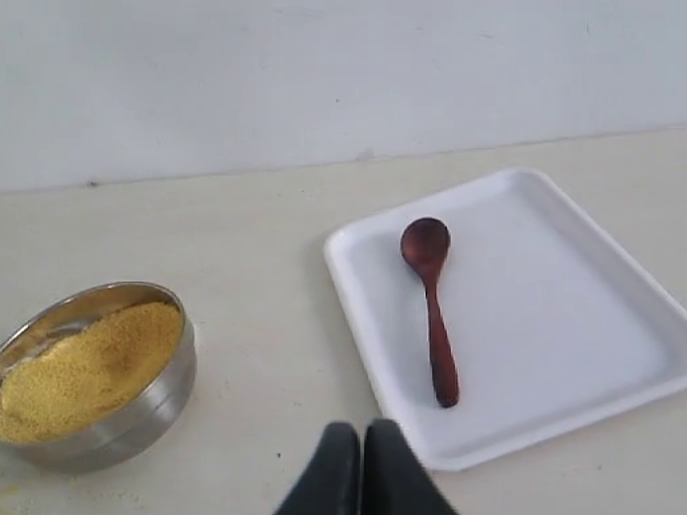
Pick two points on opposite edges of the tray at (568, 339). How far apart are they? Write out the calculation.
Real size ≈ 20.0 cm
Edge pixels: (365, 361), (636, 264)
Size in pixels = √((636 - 365)² + (361 - 264)²) = 288 px
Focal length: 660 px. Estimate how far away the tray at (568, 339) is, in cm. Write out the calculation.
Depth = focal length × real size / size in pixels = 660 × 20.0 / 288 = 45.8 cm
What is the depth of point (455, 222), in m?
0.56
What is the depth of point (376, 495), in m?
0.09
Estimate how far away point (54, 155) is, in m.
0.75
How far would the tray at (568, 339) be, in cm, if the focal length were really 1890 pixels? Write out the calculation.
Depth = focal length × real size / size in pixels = 1890 × 20.0 / 288 = 131.2 cm
